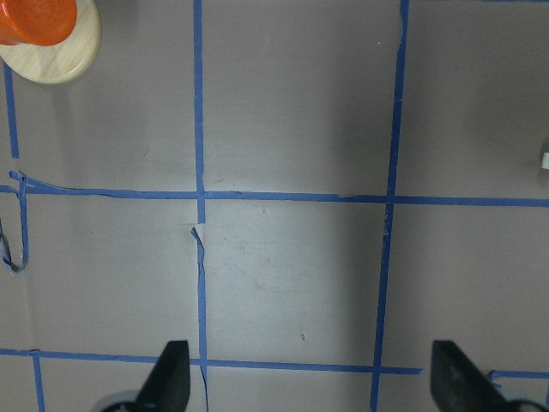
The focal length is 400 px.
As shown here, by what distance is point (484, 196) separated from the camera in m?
0.498

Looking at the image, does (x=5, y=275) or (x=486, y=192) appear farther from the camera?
(x=5, y=275)

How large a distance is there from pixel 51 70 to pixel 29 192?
16.1cm

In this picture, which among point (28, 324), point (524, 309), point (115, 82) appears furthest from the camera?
point (28, 324)

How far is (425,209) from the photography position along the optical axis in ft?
1.656

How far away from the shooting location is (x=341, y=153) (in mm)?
495

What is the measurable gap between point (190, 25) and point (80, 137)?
197mm

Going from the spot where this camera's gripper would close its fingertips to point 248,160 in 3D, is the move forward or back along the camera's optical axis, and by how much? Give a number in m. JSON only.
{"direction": "forward", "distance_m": 0.342}

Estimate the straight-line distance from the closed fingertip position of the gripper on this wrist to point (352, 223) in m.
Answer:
0.364

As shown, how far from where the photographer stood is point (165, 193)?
20.28 inches

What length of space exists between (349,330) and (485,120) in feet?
1.048

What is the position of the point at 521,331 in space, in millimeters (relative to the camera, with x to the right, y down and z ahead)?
(329, 166, 532)

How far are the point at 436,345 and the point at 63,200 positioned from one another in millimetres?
513

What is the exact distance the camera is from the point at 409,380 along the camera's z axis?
55.3 centimetres

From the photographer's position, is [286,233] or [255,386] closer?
[286,233]

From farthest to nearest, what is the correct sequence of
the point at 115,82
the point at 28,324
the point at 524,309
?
1. the point at 28,324
2. the point at 524,309
3. the point at 115,82

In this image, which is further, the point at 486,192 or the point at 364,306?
the point at 364,306

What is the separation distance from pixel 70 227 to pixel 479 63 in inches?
21.75

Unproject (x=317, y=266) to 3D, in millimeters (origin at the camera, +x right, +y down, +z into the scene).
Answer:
(54, 78, 526)

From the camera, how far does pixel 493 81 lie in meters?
0.471

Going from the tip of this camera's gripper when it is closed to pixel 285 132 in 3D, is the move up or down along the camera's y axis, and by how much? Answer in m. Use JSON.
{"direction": "up", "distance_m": 0.151}

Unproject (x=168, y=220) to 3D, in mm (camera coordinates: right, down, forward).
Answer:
(-142, 16, 522)

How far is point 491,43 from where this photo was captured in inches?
18.22

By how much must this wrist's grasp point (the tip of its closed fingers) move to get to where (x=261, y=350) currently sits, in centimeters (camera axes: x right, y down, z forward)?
(-3.4, 14.1, 39.3)

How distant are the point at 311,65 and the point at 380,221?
212mm

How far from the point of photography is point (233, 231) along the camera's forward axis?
1.709 feet

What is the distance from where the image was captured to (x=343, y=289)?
0.531m
